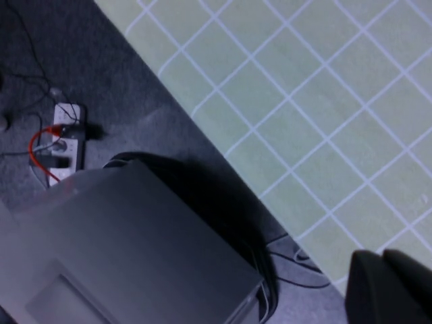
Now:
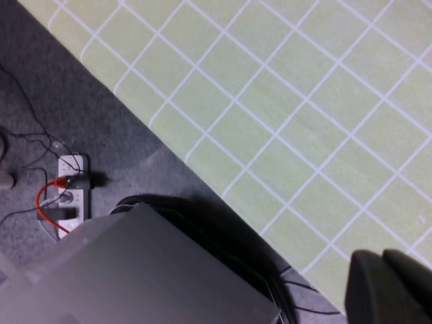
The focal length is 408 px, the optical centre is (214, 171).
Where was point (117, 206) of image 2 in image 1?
[110, 160]
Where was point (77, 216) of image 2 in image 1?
[69, 166]
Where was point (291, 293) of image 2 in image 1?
[274, 264]
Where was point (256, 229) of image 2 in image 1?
[256, 191]
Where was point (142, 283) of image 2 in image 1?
[131, 237]
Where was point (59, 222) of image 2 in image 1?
[51, 170]
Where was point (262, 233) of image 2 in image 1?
[261, 196]
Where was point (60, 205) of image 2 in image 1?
[53, 153]
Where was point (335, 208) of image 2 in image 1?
[339, 178]
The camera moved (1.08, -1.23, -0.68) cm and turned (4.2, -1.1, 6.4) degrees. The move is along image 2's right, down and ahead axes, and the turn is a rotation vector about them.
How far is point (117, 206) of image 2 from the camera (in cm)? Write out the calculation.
Match in image 1: (110, 160)
Lens distortion: small
Without the rotation = (110, 160) rotated by (-4.2, 1.1, -6.4) degrees = (119, 201)
Shift in y = 201 - 206 = -5 px, too small to triangulate
Depth ≈ 112.5 cm
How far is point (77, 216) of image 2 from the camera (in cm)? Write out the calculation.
Match in image 1: (69, 166)
Lens distortion: small
Without the rotation = (69, 166) rotated by (-4.2, 1.1, -6.4) degrees = (79, 212)
Shift in y = 212 - 216 = -4 px, too small to triangulate
Depth ≈ 115.4 cm
